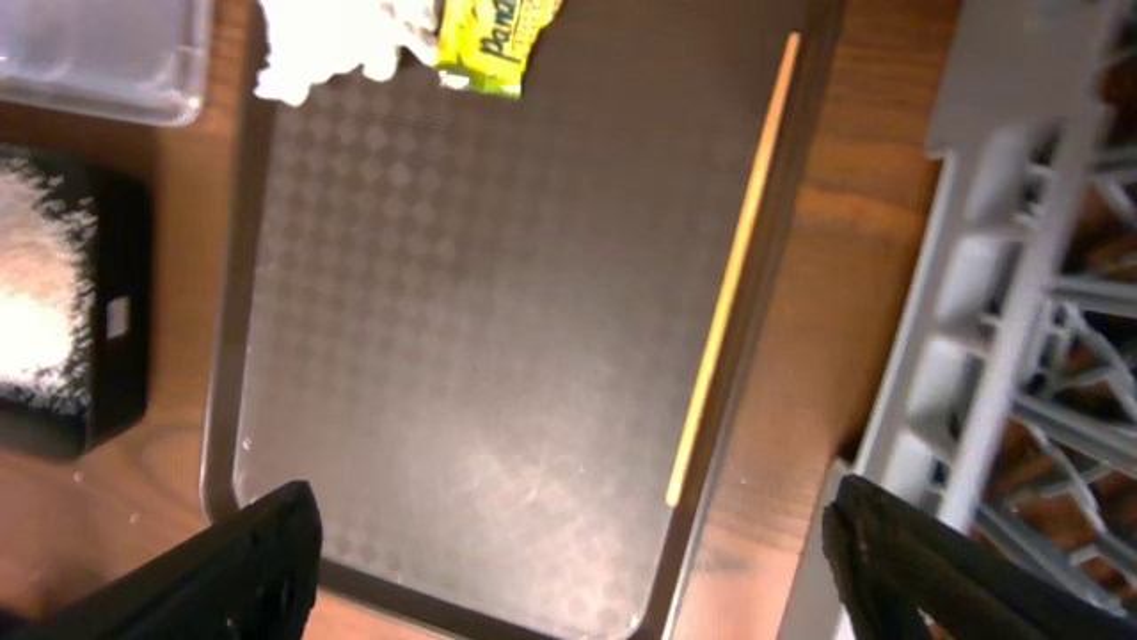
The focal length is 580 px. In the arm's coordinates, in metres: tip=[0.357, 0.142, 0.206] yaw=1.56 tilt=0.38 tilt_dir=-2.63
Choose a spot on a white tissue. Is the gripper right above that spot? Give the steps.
White tissue: pixel (333, 36)
Going straight down, the gripper lands at: (643, 343)
Error right in the image ≈ -0.158 m
Error up in the image ≈ 0.156 m
Image right, in the arm's axes = (cos(yaw), sin(yaw)) = (cos(1.56), sin(1.56)) = (0.011, 1.000)
Image up, in the arm's axes = (-sin(yaw), cos(yaw)) = (-1.000, 0.011)
Move = error right × image right + error up × image up = -0.158 × (0.011, 1.000) + 0.156 × (-1.000, 0.011) = (-0.158, -0.156) m
Target = tip + move = (0.357, 0.142) + (-0.158, -0.156) = (0.199, -0.014) m
Length of the move = √((-0.158)² + (-0.156)²) = 0.222 m
Lined up (within 0.02 m)? 0.222 ≥ 0.02, so no
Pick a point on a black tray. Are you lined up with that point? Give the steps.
Black tray: pixel (480, 242)
Going straight down, the gripper lands at: (643, 343)
Error right in the image ≈ -0.090 m
Error up in the image ≈ 0.053 m
Image right, in the arm's axes = (cos(yaw), sin(yaw)) = (cos(1.56), sin(1.56)) = (0.011, 1.000)
Image up, in the arm's axes = (-sin(yaw), cos(yaw)) = (-1.000, 0.011)
Move = error right × image right + error up × image up = -0.090 × (0.011, 1.000) + 0.053 × (-1.000, 0.011) = (-0.054, -0.089) m
Target = tip + move = (0.357, 0.142) + (-0.054, -0.089) = (0.303, 0.053) m
Length of the move = √((-0.054)² + (-0.089)²) = 0.104 m
Lined up (within 0.02 m)? 0.104 ≥ 0.02, so no
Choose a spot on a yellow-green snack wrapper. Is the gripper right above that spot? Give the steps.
Yellow-green snack wrapper: pixel (475, 50)
Going straight down, the gripper lands at: (643, 343)
Error right in the image ≈ -0.087 m
Error up in the image ≈ 0.148 m
Image right, in the arm's axes = (cos(yaw), sin(yaw)) = (cos(1.56), sin(1.56)) = (0.011, 1.000)
Image up, in the arm's axes = (-sin(yaw), cos(yaw)) = (-1.000, 0.011)
Move = error right × image right + error up × image up = -0.087 × (0.011, 1.000) + 0.148 × (-1.000, 0.011) = (-0.149, -0.085) m
Target = tip + move = (0.357, 0.142) + (-0.149, -0.085) = (0.208, 0.057) m
Length of the move = √((-0.149)² + (-0.085)²) = 0.172 m
Lined up (within 0.02 m)? 0.172 ≥ 0.02, so no
